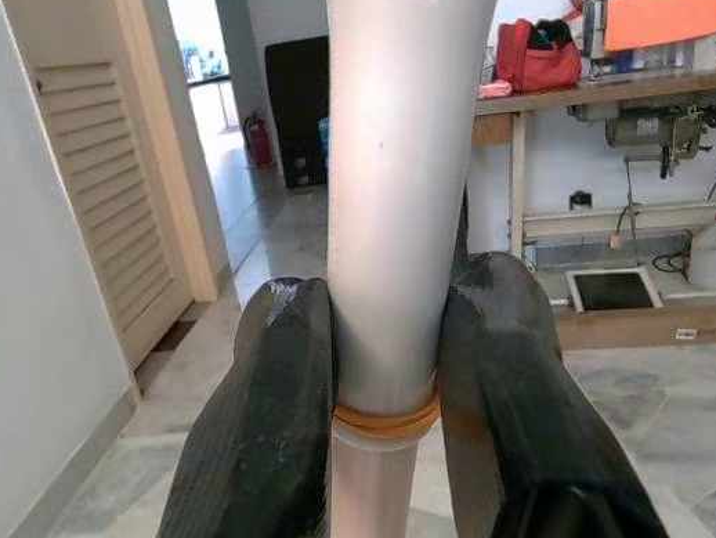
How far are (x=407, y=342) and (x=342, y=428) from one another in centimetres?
2.2

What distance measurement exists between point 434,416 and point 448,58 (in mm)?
62

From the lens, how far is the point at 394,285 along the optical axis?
84 mm

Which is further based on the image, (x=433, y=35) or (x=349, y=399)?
(x=349, y=399)

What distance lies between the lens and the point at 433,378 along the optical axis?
9.8 centimetres

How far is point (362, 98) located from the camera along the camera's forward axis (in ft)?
0.244

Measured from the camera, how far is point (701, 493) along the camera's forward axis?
3.579ft

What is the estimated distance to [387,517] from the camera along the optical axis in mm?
115

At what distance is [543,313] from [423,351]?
0.020m

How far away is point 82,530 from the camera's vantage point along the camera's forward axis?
3.782 feet

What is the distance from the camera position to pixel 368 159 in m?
0.077

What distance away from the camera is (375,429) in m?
0.096

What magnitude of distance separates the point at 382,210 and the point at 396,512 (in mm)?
70

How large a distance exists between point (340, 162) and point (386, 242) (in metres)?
0.013

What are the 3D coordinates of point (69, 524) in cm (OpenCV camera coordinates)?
(-61.8, 54.9, 117.4)

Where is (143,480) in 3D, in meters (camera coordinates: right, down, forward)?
(-0.498, 0.491, 1.277)

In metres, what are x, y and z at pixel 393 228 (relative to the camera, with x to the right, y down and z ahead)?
(0.005, -0.006, 0.081)

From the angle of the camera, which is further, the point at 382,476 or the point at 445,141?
the point at 382,476

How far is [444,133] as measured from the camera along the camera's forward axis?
0.076 meters
